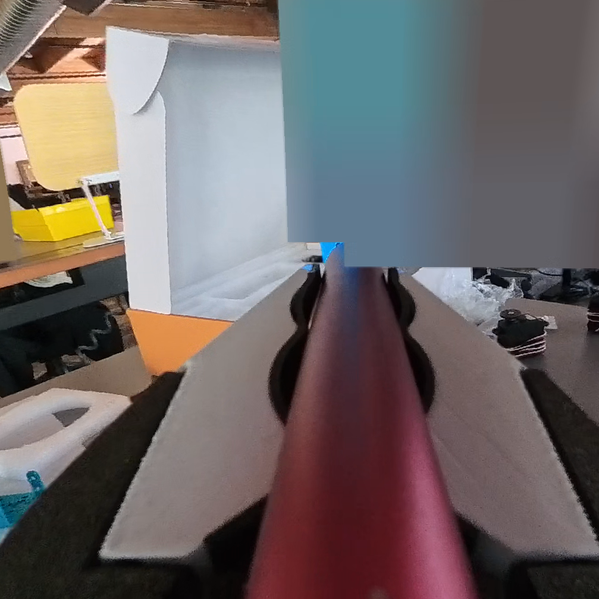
If I'm looking through this camera, how far away is the spot at pixel (222,139)?
Options: 8 cm | 15 cm | 58 cm | 30 cm
-> 58 cm
How far away does the spot at pixel (198,95) sit from the point where this was shot?
Options: 52 cm | 110 cm
-> 52 cm
Let me know the depth of the spot at pixel (253,61).
Options: 27 cm | 114 cm | 55 cm | 13 cm
-> 55 cm
I'd like the distance from the camera to the spot at pixel (10,462).
Options: 43 cm | 84 cm | 12 cm | 22 cm
-> 43 cm
Tell me which of the spot at pixel (536,394) and the spot at pixel (571,302) sits nearer to the lens.
Options: the spot at pixel (571,302) | the spot at pixel (536,394)
-> the spot at pixel (536,394)
How far is the spot at pixel (198,95) to the spot at pixel (571,302)?
Options: 247 cm | 396 cm | 635 cm
-> 247 cm
Say the depth of the spot at pixel (216,166).
Options: 9 cm | 59 cm | 31 cm | 16 cm
-> 59 cm
